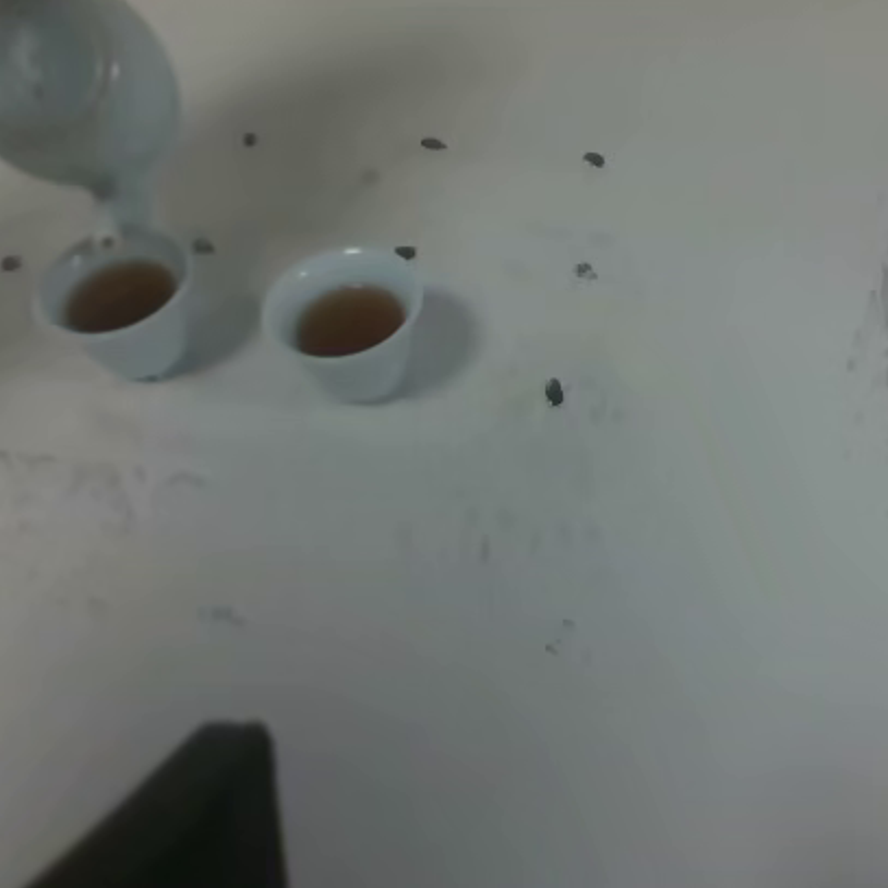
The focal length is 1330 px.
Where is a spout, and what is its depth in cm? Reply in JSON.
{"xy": [123, 210], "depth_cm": 52.9}
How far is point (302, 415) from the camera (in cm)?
49.1
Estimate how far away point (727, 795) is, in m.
0.385
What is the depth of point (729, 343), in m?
0.496
